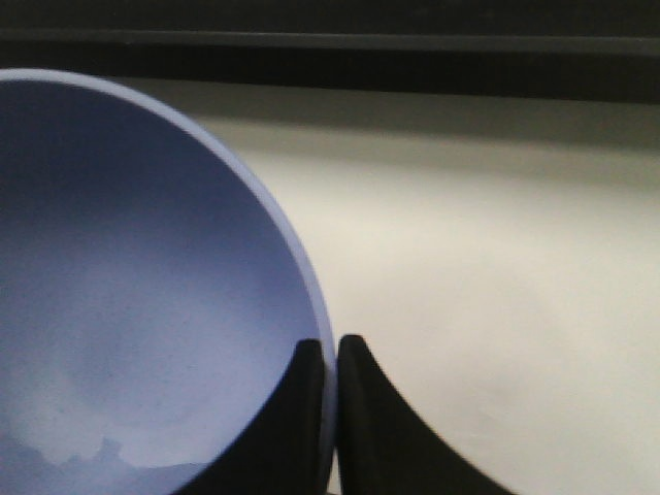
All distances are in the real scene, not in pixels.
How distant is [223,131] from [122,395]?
24.3cm

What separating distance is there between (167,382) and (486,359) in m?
0.252

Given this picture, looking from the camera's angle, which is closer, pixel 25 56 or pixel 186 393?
pixel 186 393

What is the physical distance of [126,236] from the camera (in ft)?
0.529

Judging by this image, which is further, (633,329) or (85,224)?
(633,329)

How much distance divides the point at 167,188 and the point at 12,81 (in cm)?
4.6

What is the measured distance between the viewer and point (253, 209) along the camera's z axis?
5.79 inches

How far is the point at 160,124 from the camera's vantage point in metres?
0.135

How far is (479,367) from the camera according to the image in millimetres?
357

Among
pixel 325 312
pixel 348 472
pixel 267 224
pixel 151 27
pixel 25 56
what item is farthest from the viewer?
pixel 25 56

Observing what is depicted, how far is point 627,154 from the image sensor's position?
0.298 meters

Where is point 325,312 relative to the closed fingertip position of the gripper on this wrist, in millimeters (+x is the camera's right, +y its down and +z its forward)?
(-3, -13, 6)

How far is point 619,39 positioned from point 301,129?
194 mm

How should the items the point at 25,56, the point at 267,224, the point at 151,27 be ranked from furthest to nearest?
the point at 25,56 > the point at 151,27 > the point at 267,224

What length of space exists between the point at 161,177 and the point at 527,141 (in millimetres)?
238

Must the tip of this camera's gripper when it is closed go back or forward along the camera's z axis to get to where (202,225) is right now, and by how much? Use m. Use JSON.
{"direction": "forward", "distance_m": 0.038}

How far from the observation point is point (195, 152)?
0.141 metres

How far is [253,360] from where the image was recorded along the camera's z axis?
15.5 cm

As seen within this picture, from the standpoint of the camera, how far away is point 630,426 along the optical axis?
0.336m

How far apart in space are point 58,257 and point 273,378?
0.079 m

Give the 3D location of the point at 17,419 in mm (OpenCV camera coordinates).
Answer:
(-99, 57, 159)

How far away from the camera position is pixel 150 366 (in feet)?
0.541

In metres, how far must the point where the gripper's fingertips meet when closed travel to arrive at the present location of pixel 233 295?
0.053

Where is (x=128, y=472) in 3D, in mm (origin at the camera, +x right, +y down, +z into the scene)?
(-64, 73, 158)

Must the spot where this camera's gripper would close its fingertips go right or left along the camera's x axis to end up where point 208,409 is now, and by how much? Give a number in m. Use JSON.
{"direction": "left", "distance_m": 0.040}

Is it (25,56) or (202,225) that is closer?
(202,225)

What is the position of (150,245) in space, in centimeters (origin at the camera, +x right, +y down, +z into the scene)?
(-5.8, 0.3, 16.1)
